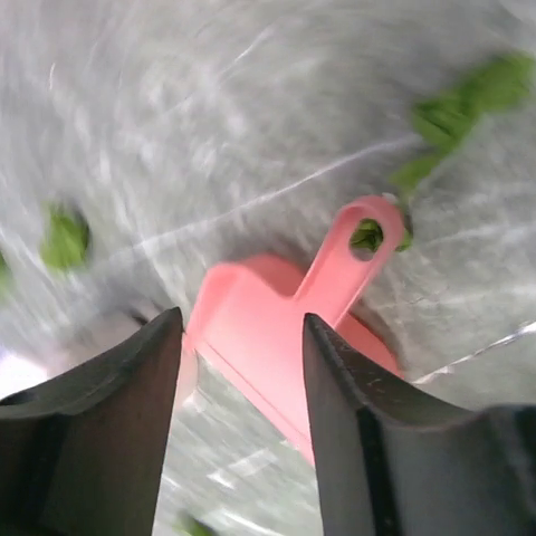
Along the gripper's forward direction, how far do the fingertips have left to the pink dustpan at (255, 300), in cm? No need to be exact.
~6 centimetres
